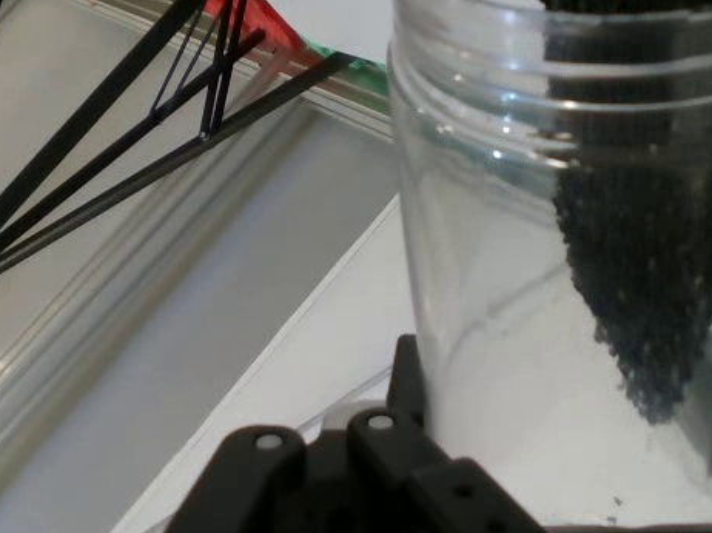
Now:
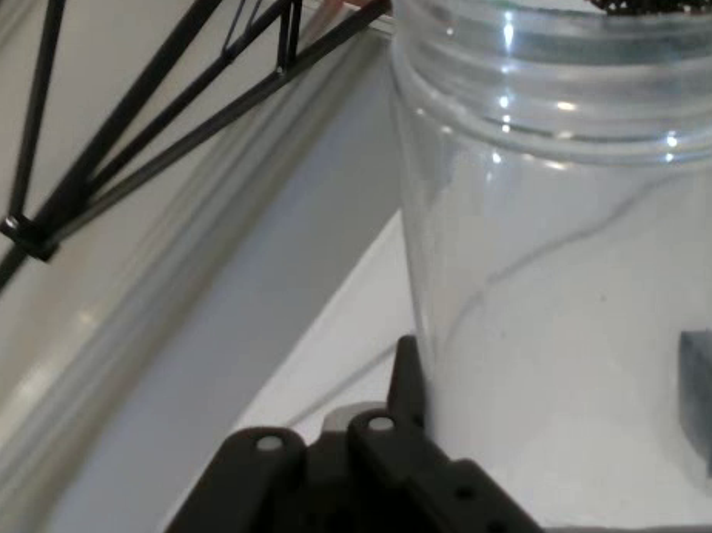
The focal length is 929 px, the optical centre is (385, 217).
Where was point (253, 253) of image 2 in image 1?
[169, 318]
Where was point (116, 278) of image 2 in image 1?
[22, 336]
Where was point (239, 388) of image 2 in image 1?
[140, 460]
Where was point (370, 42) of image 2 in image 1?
[303, 113]
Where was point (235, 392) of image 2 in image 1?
[135, 464]
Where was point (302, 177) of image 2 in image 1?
[226, 243]
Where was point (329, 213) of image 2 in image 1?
[249, 281]
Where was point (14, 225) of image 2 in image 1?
out of view
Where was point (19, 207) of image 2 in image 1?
out of view
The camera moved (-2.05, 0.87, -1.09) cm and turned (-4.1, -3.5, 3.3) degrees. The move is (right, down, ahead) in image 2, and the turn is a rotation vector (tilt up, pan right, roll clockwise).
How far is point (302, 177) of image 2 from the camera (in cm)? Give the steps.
Match in image 1: (226, 243)
Lens distortion: small
Without the rotation = (226, 243) rotated by (4.1, 3.5, -3.3) degrees = (284, 184)
Parallax in x = 284 - 302 = -18 px
Pixels from centre = 284 - 385 = -101 px
Depth = (focal length * move right - pixels from centre * move ahead) / parallax = (929 * (-2.05) - (-101) * (-1.09)) / (-18) = (-1904.45 - 110.09) / (-18) = -2014.54 / (-18) = 111.9 cm
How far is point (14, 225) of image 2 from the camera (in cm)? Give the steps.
Match in image 1: out of view, so can't triangulate
Depth by eye ~ 89.3 cm
